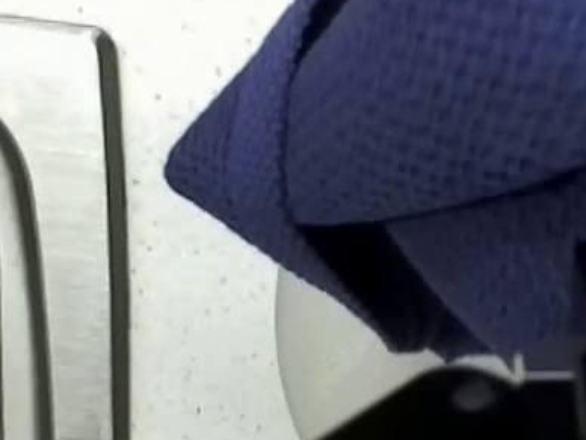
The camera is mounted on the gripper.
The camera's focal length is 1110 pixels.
Q1. quick check: the spot at pixel (x=136, y=439) or the spot at pixel (x=506, y=133) closer to cam? Format: JSON
A1. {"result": "spot at pixel (x=506, y=133)"}

Q2. Is it the case that the steel sink located at (x=67, y=345) lies farther from the camera than the spot at pixel (x=311, y=191)? Format: JSON
A2. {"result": true}

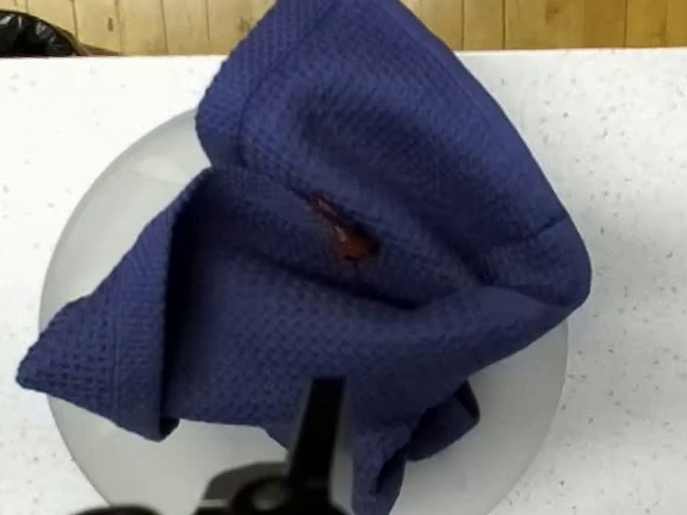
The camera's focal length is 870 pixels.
Q3. quick check: the bowl located at (x=514, y=423) or the towel located at (x=365, y=329) closer to cam? Format: JSON
A3. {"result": "towel"}

Q4. Is it the case that the spot at pixel (x=125, y=66) lies farther from the camera than the spot at pixel (x=110, y=4)? Format: JSON
A4. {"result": false}

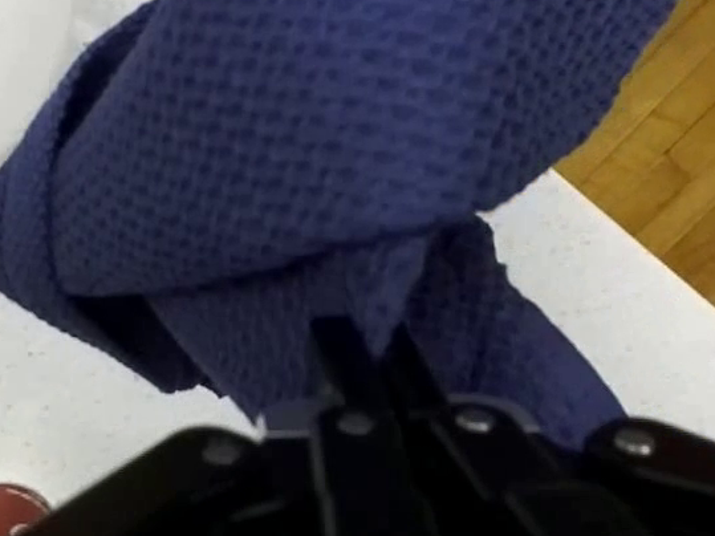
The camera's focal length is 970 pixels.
Q5. quick check: the spot at pixel (x=289, y=301) or the blue towel located at (x=311, y=102) closer to cam? Format: JSON
A5. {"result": "blue towel located at (x=311, y=102)"}

Q6. Is it the case that the spot at pixel (x=173, y=458) lies farther from the camera than the spot at pixel (x=291, y=338)? Format: JSON
A6. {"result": false}

